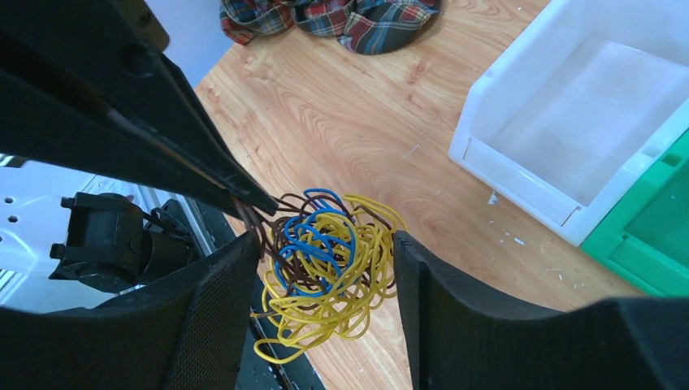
The white plastic bin at pixel <575, 114>: still ahead of the fingertips after they advance 9 cm in the direction they face?
Answer:
Yes
How far should you strafe to line up with the white plastic bin at pixel <575, 114>? Roughly is fine. Tell me briefly.
Answer:
Something like 21 cm right.
